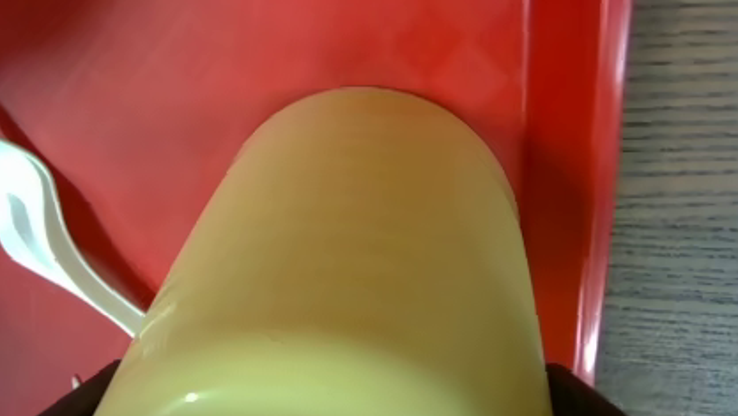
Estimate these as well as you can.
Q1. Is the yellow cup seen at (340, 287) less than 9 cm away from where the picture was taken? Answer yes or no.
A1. Yes

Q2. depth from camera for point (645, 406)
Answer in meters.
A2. 0.152 m

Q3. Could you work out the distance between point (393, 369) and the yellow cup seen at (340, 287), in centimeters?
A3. 1.2 cm

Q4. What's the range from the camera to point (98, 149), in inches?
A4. 5.4 in

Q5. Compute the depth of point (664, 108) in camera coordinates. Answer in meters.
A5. 0.126 m

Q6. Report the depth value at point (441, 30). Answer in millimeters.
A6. 120 mm

